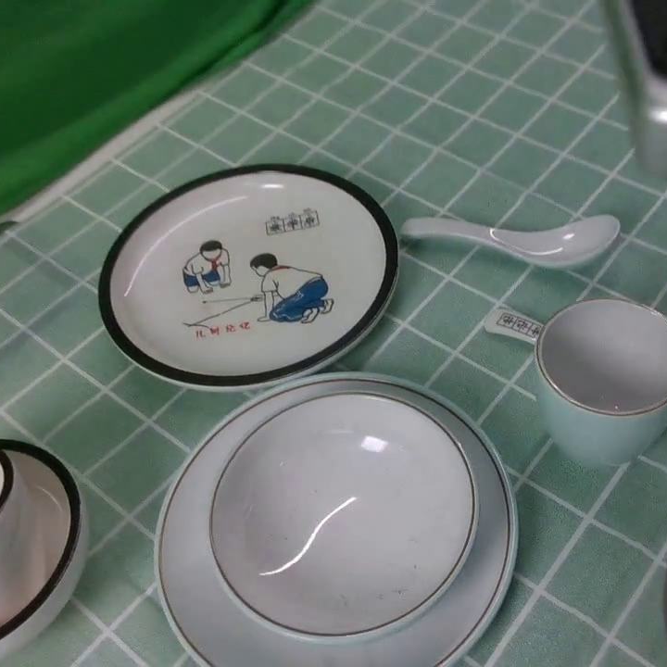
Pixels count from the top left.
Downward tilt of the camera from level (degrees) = 51
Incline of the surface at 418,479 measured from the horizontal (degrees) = 43
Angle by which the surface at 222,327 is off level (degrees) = 1
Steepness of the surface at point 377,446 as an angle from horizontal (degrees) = 49
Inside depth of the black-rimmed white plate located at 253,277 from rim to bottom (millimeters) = 18
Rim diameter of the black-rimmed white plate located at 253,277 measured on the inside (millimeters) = 176
